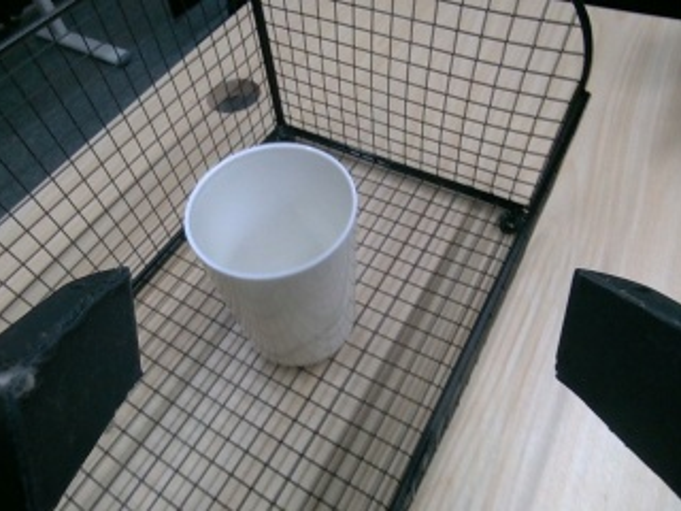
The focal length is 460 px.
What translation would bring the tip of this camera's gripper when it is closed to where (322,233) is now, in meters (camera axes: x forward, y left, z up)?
(0.140, 0.011, 0.020)

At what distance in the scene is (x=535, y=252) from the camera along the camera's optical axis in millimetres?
304

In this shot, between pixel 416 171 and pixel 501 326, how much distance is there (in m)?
0.126

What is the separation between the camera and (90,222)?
32.8 centimetres

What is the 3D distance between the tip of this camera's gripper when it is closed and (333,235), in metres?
0.136

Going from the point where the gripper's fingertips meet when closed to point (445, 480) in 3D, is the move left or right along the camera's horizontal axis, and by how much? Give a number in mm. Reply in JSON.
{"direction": "right", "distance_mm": 50}

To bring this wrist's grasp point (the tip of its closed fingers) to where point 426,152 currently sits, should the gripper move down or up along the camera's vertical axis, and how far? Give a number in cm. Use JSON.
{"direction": "up", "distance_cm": 8.2}

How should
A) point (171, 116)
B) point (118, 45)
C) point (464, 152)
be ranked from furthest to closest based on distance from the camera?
point (118, 45) > point (171, 116) > point (464, 152)

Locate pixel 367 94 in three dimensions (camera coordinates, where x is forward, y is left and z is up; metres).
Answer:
(0.404, -0.022, 0.140)

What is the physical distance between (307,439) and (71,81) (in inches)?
67.04

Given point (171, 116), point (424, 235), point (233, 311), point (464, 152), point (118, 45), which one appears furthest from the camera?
point (118, 45)

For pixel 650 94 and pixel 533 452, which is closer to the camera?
pixel 533 452

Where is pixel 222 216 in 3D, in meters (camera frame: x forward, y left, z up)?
(0.219, 0.057, 0.019)

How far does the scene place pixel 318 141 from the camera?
36.5cm

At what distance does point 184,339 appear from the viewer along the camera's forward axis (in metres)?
0.275

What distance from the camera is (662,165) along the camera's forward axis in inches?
13.39

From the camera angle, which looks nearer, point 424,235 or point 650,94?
point 424,235

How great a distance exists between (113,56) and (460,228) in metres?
1.678

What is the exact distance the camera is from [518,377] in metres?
0.258

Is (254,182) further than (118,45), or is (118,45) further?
(118,45)

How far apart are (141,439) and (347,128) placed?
271 mm

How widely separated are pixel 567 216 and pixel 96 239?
0.330m

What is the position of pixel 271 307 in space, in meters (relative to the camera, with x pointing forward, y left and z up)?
(0.187, 0.028, -0.021)

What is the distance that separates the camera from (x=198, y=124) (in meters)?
0.395

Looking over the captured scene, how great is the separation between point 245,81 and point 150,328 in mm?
259

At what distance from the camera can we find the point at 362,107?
0.395m

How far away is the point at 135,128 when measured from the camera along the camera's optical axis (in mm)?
394
